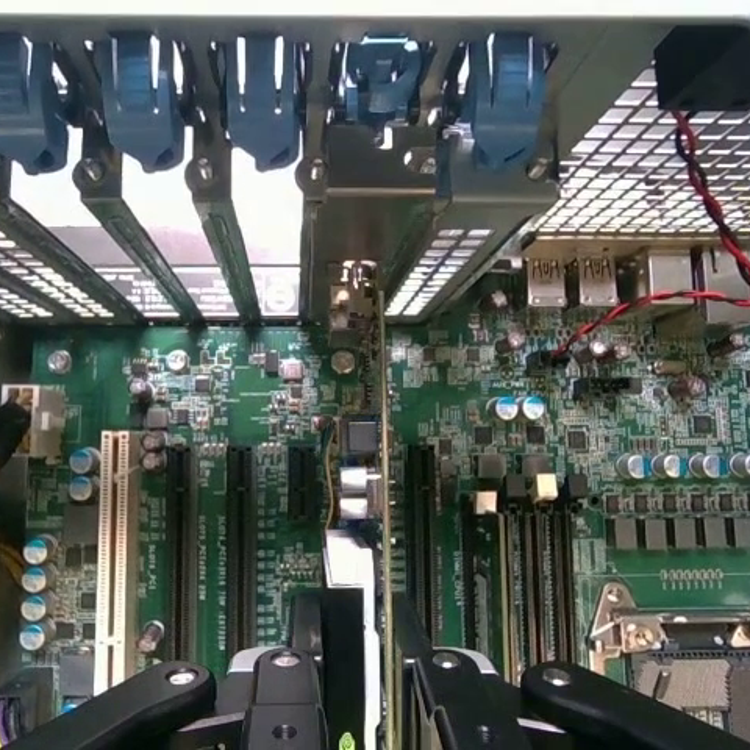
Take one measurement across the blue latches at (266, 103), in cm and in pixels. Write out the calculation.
Actual size ~ 1.1 cm
Edges: (227, 103), (296, 103)
Size in pixels = 296 - 227 = 69 px
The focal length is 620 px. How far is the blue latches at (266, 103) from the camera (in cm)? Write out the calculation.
Depth = focal length * actual size / size in pixels = 620 * 1.1 / 69 = 9.9 cm
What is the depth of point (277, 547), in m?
0.21
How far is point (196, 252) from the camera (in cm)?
14.7
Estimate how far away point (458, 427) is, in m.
0.22
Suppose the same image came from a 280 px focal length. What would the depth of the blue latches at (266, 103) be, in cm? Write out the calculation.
Depth = focal length * actual size / size in pixels = 280 * 1.1 / 69 = 4.5 cm
